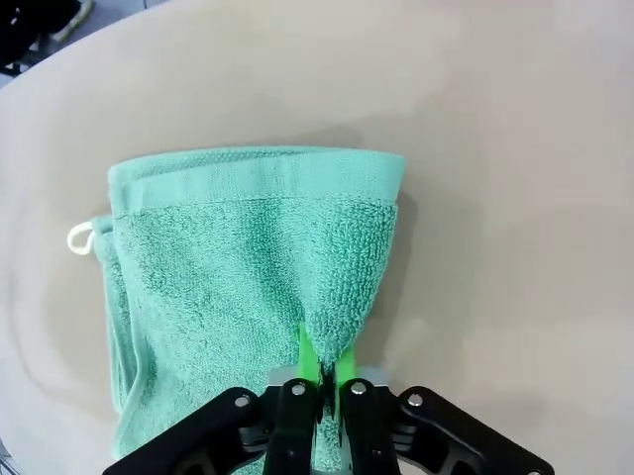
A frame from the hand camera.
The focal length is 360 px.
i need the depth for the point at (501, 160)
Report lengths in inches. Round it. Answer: 6 inches
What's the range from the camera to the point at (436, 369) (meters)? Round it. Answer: 0.17 meters
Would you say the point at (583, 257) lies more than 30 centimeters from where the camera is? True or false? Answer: False
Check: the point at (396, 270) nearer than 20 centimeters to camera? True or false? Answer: True
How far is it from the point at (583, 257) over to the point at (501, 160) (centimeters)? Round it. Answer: 6 centimeters
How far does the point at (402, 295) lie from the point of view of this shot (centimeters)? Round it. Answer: 16 centimeters
